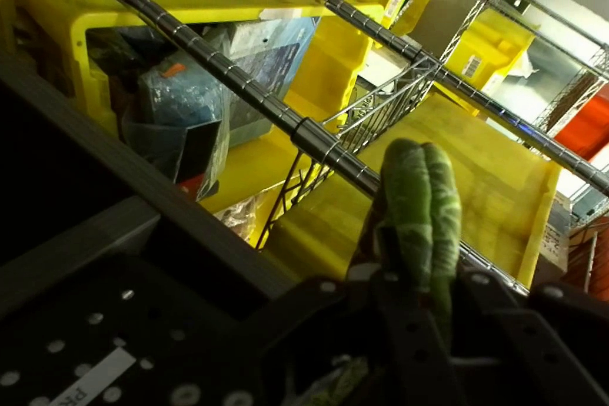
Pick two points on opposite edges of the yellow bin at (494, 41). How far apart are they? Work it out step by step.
Physical span ≈ 24.6 cm
Opposite edges: (464, 32), (512, 67)
Span in the image = √((512 - 464)² + (67 - 32)²) = 59 px
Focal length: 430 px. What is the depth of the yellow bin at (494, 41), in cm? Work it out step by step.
Depth = focal length · physical span / span in the image = 430 · 24.6 / 59 = 179.3 cm
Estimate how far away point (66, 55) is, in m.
0.477
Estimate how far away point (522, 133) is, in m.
0.619
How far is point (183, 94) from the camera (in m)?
0.545
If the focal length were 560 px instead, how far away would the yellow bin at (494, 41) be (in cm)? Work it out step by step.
Depth = focal length · physical span / span in the image = 560 · 24.6 / 59 = 233.5 cm
